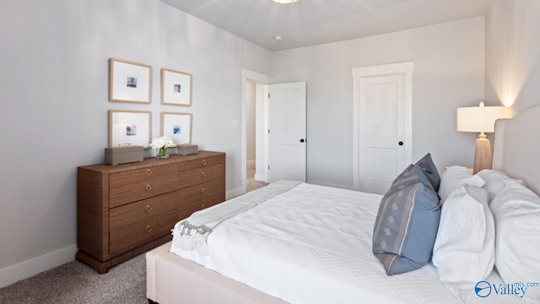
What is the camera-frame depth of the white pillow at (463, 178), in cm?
152.2
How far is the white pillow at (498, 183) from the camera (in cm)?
148.2
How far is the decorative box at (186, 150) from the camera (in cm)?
311.1
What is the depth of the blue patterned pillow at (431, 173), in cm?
178.0
